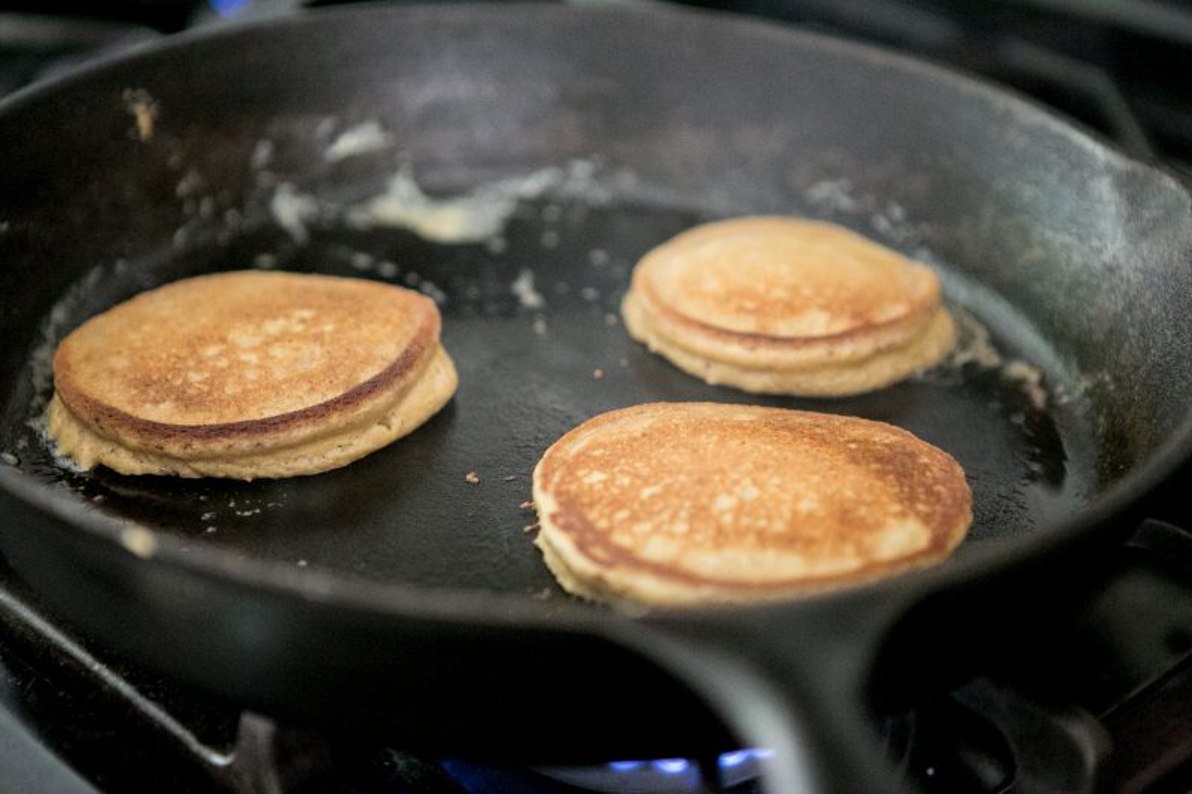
camera depth of the pancake at (739, 504) - 41.0 centimetres
object length the pancake at (739, 504) - 10.2 centimetres
distance from camera to the skillet handle - 30.5 centimetres
the skillet handle width, estimated - 3.2 centimetres
